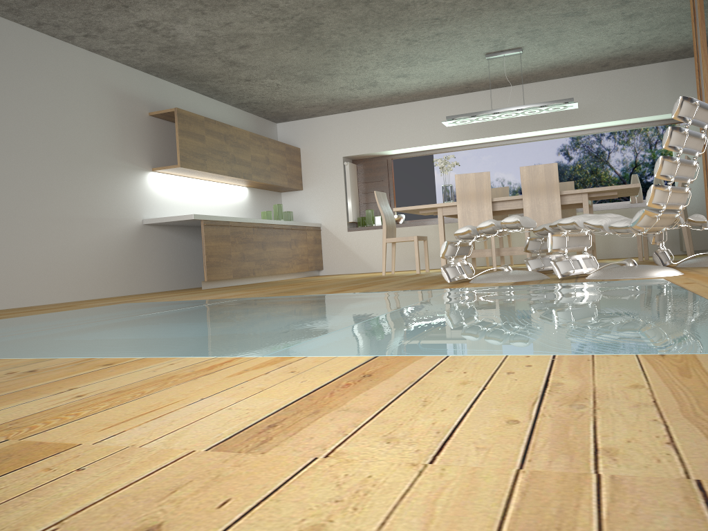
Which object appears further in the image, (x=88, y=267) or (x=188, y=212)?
(x=188, y=212)

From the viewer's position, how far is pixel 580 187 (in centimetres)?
853

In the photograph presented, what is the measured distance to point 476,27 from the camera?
613cm

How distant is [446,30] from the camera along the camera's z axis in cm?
615

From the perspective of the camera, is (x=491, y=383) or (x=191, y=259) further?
(x=191, y=259)

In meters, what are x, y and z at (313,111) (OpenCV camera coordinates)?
(-0.60, -2.02, 9.12)

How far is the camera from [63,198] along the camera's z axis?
5.64 m

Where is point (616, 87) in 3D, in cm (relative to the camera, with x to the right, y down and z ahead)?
(341, -207, 796)

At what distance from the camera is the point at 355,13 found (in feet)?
18.3

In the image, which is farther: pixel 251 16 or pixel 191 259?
pixel 191 259

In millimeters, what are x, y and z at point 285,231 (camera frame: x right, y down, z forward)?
(-931, -216, 8376)

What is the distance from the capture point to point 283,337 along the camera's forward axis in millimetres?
1822

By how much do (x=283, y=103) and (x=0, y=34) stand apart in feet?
12.9

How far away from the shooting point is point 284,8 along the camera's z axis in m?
5.37

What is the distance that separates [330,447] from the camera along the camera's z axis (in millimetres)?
714

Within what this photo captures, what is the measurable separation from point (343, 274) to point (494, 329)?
7317 millimetres

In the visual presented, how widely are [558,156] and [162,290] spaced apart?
5.60 meters

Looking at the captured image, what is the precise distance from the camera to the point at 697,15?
5098mm

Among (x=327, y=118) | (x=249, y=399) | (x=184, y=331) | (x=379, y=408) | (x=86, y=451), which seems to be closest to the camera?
(x=86, y=451)

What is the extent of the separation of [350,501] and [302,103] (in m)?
8.39

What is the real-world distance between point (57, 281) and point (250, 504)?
18.3ft

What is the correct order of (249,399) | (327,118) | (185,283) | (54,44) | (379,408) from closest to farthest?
(379,408) < (249,399) < (54,44) < (185,283) < (327,118)

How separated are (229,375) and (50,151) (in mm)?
5104
